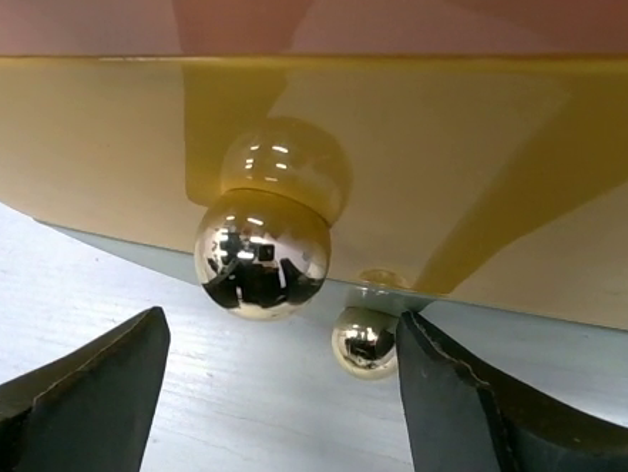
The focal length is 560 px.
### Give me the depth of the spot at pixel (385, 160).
~7.9 centimetres.

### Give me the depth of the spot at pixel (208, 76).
~7.3 centimetres.

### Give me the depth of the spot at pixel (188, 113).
~8.2 centimetres.

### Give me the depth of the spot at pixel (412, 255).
~10.8 centimetres.

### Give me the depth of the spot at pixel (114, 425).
~11.0 centimetres.

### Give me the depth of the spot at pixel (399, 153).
~7.6 centimetres.

